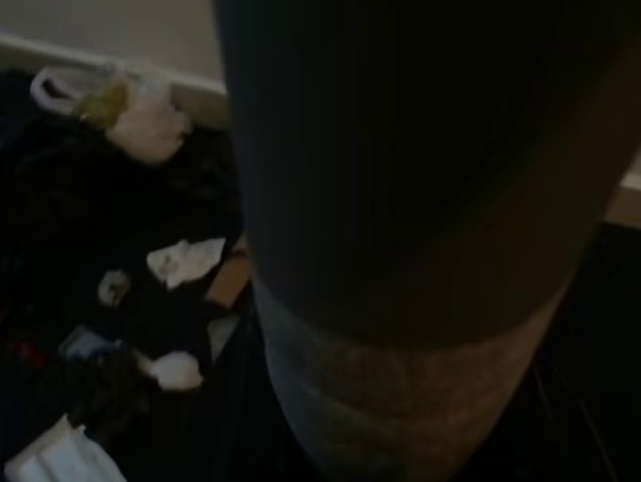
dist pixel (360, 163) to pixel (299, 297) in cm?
1.8 centimeters

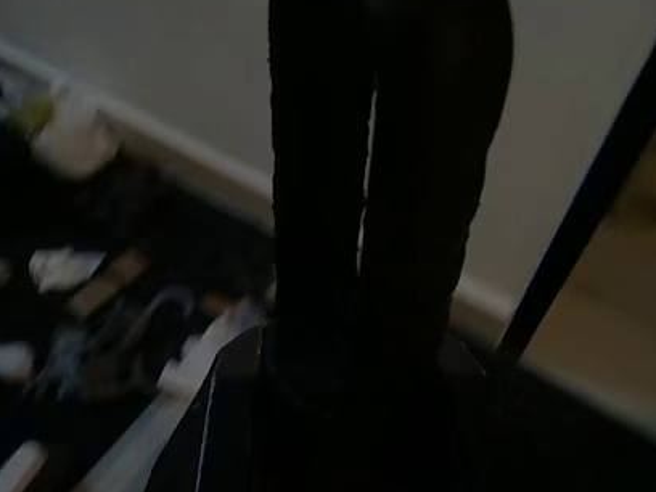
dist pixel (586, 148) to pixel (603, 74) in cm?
8.2 centimeters

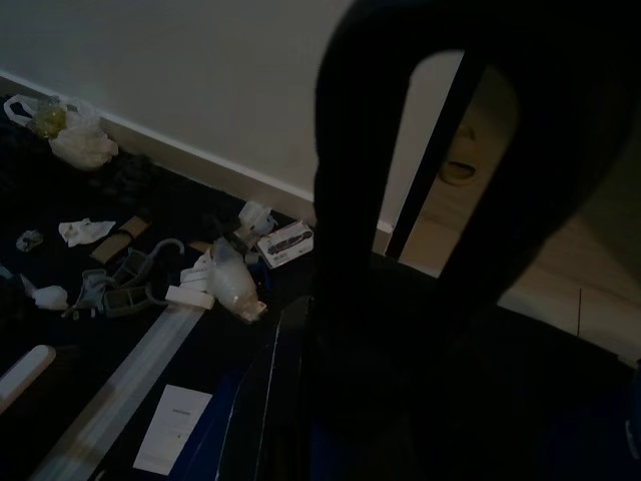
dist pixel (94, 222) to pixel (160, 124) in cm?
24.4 centimeters

